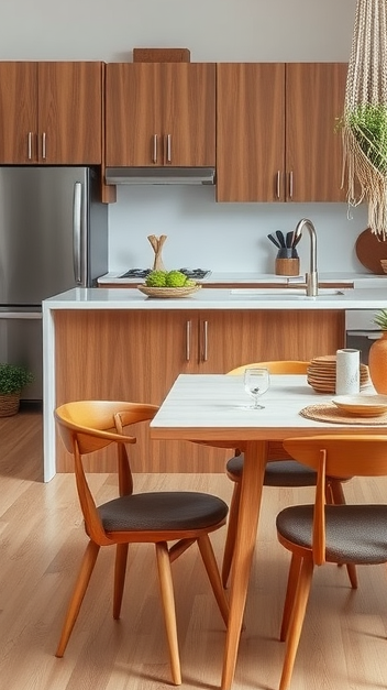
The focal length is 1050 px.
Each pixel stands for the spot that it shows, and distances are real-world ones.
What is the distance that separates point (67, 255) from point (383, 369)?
3816mm

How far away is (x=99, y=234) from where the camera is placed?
7065 millimetres

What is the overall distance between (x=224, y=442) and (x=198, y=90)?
12.8 feet

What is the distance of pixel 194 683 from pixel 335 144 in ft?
14.1

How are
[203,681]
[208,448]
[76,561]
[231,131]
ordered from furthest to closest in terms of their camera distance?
[231,131], [208,448], [76,561], [203,681]

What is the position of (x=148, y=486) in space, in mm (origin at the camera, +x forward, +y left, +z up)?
(4995, 208, -665)

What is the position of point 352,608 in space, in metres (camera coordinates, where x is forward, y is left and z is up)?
(3.52, -0.53, -0.87)

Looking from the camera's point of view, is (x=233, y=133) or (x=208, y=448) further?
(x=233, y=133)

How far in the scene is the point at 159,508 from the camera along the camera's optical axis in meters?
3.15

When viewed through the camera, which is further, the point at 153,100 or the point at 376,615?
the point at 153,100

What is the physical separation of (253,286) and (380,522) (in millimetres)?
3678

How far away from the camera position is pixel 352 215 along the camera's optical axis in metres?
7.06

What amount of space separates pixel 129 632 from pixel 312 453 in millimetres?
1012

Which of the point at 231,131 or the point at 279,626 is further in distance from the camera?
the point at 231,131

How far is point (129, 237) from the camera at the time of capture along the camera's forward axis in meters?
7.29

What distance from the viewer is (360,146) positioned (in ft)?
10.8

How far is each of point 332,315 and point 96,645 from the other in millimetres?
2374

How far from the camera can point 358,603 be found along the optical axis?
355 cm

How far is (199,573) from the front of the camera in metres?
3.87

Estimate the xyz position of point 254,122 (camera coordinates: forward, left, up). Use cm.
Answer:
(660, -39, 142)

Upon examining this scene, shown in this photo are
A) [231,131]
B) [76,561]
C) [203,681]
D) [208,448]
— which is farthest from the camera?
[231,131]

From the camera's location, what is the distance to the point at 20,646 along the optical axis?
3.24m

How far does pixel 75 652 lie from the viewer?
10.5 ft
